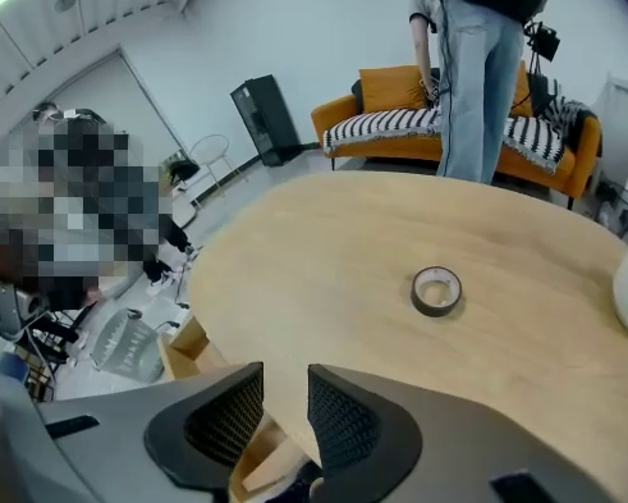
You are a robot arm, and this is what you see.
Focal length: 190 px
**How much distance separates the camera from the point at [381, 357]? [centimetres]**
17.9 cm, roughly.

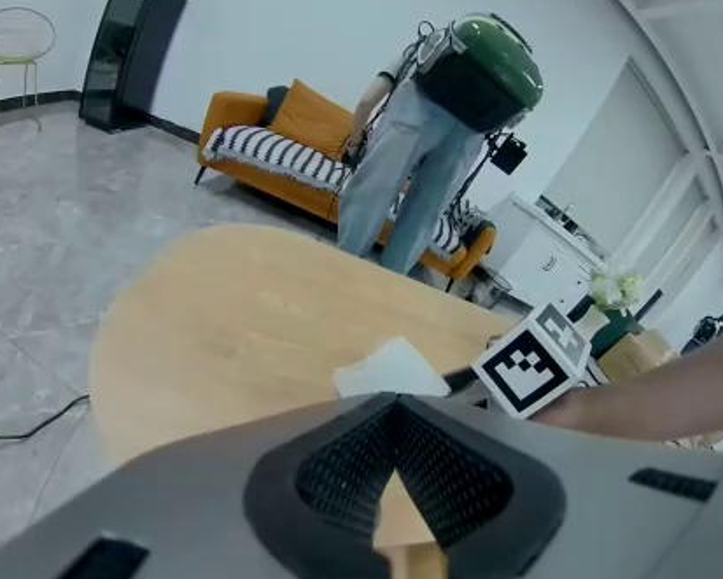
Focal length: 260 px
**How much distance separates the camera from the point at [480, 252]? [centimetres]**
146.1 cm, roughly.

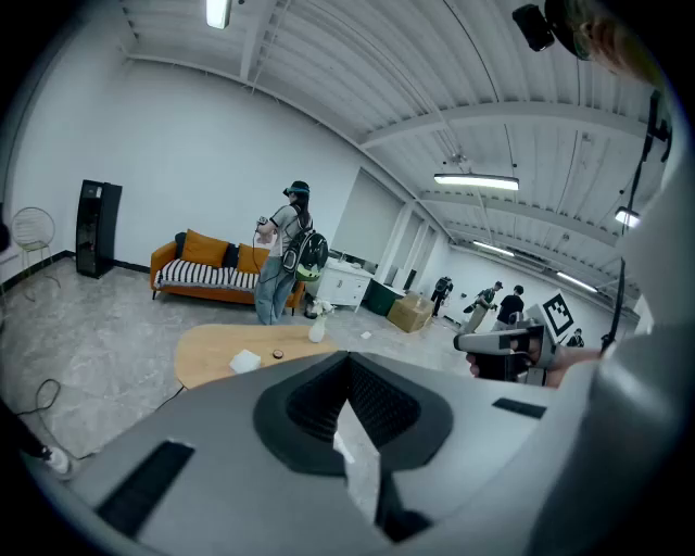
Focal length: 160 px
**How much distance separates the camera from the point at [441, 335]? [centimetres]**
354.4 cm, roughly.

